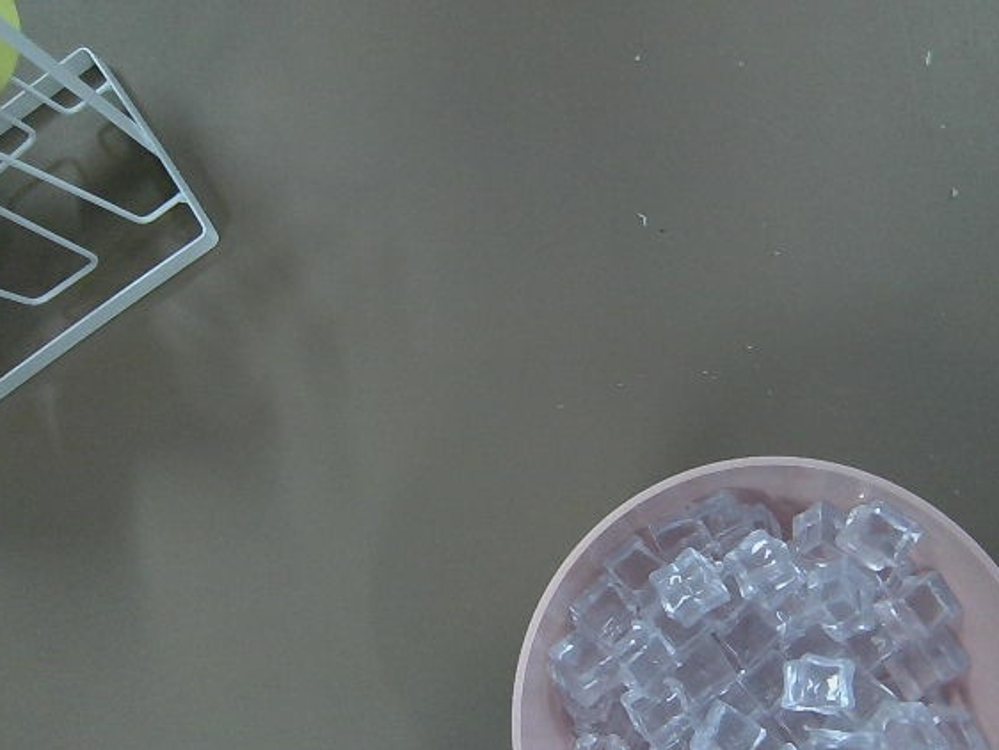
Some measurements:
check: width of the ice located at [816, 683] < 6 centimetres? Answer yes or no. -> Yes.
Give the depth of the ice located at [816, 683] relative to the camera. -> It's about 0.337 metres away.
